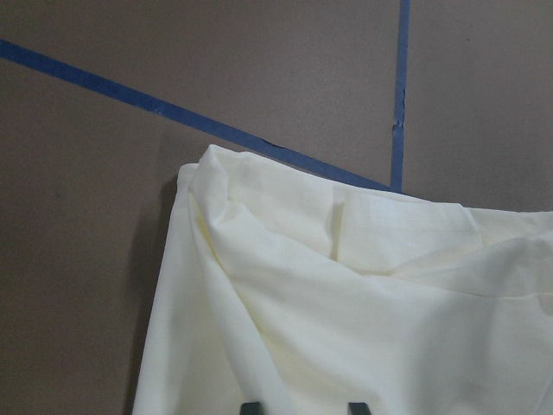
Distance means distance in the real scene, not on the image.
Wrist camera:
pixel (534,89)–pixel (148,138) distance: 0.38 metres
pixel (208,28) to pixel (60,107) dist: 0.11 metres
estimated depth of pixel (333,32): 0.30 metres
